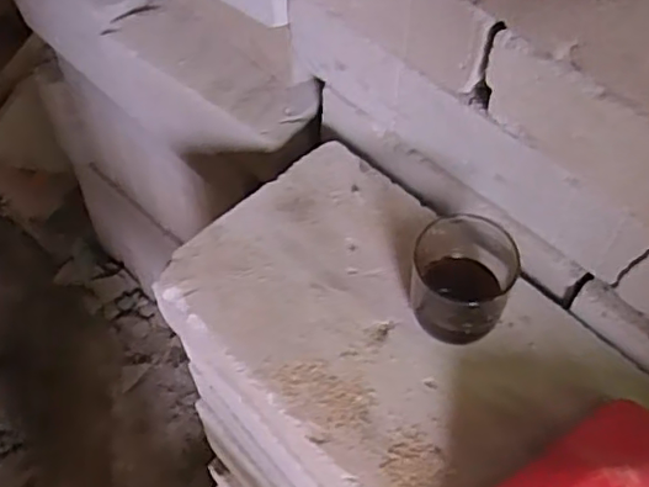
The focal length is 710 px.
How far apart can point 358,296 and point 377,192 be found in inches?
3.72

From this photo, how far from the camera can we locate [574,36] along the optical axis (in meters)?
0.39

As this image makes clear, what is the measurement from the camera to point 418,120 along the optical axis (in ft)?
1.77

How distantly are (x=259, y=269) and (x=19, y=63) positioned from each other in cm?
86.8

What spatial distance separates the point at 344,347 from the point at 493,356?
102mm

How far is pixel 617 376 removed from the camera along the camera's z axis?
473 mm

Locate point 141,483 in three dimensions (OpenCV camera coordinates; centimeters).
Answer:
(-34.0, 44.5, 134.3)

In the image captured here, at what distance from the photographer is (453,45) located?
0.47 meters

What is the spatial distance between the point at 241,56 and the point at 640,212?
1.345 ft

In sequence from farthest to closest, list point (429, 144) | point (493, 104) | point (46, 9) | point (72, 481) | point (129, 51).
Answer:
1. point (72, 481)
2. point (46, 9)
3. point (129, 51)
4. point (429, 144)
5. point (493, 104)

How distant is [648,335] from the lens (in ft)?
1.54

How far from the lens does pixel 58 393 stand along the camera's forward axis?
1425mm

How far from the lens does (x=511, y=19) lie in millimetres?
417

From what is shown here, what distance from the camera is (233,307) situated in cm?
50.9

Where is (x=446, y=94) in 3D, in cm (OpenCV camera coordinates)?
(8.7, -10.7, 49.9)

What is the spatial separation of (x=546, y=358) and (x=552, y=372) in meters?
0.01

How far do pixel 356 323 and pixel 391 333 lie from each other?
0.083 ft

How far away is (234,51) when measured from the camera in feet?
2.25

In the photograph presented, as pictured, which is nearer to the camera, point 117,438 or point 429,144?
point 429,144

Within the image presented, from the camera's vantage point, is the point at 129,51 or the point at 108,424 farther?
the point at 108,424

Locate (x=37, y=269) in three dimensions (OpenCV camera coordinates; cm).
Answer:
(-62.3, 5.6, 156.5)

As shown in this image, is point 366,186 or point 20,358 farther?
point 20,358

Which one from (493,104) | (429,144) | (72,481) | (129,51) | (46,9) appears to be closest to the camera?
(493,104)
